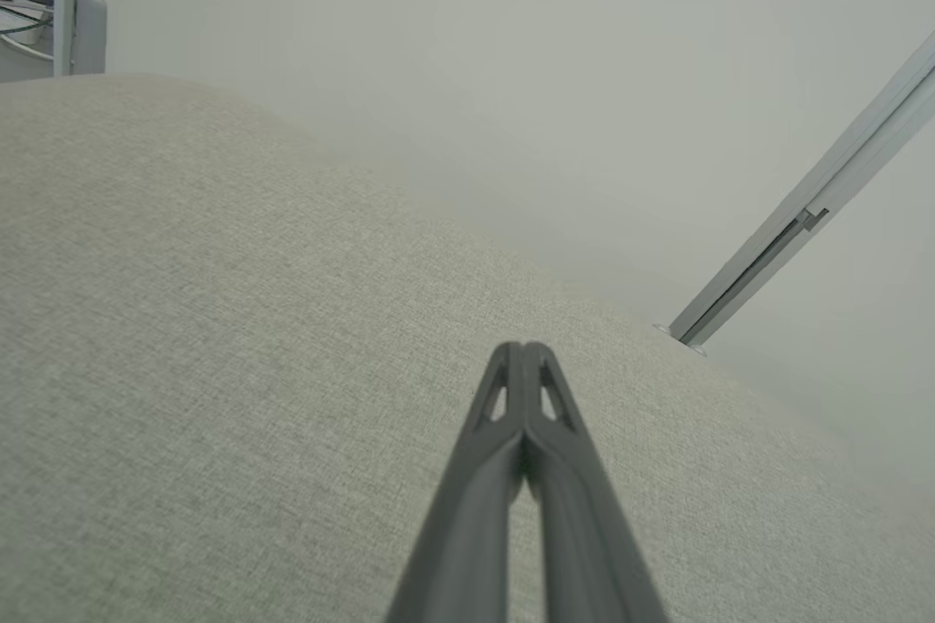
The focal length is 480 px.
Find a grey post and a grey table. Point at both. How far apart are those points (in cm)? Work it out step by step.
Grey post: pixel (854, 151), depth ~ 61.3 cm
Grey table: pixel (151, 378), depth ~ 18.4 cm
Gap in the image plane ~ 60.7 cm
Depth gap = 61.3 - 18.4 = 42.9 cm
Total distance = sqrt(gap in the image plane**2 + depth gap**2) = sqrt(60.7**2 + 42.9**2) = 74.3 cm
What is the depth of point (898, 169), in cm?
61.3
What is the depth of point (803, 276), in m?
0.707
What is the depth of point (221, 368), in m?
0.201
